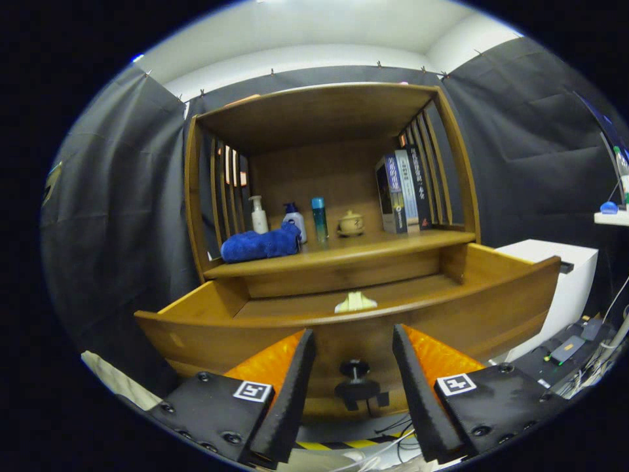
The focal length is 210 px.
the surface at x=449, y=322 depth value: 5.3 inches
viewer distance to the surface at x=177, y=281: 35.7 inches
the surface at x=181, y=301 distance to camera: 10.1 inches
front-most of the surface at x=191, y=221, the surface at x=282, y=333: the surface at x=282, y=333
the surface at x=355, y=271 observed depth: 17.3 inches
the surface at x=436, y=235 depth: 14.9 inches
